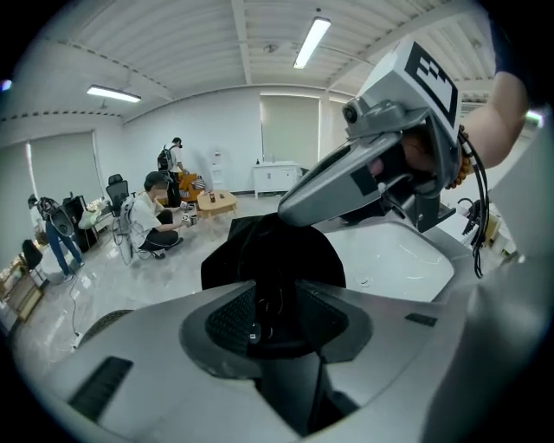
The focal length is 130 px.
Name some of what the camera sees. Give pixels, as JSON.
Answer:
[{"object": "bag", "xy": [268, 255]}]

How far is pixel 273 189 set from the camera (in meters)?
3.13

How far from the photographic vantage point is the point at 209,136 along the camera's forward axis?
2.75 metres

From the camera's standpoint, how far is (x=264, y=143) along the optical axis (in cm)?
308.2

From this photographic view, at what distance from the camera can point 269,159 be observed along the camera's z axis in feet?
10.80

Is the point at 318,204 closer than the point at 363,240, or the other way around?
the point at 318,204

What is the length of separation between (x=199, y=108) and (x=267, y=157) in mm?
2203

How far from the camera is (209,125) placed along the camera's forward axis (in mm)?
2644

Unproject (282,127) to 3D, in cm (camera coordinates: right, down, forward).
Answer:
(21.5, -236.8, 297.2)

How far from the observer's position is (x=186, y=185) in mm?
2723

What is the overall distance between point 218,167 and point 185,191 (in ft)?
3.21

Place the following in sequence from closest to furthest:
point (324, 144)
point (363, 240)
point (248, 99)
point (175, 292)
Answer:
point (363, 240) → point (175, 292) → point (248, 99) → point (324, 144)

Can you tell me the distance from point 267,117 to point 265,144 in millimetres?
698

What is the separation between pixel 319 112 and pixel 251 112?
6.048ft

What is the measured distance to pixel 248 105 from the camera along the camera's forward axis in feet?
8.46

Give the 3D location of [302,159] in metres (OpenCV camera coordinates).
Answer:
(0.787, -1.661, 3.418)

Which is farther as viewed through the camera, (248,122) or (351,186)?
(248,122)

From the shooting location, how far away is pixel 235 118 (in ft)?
8.80
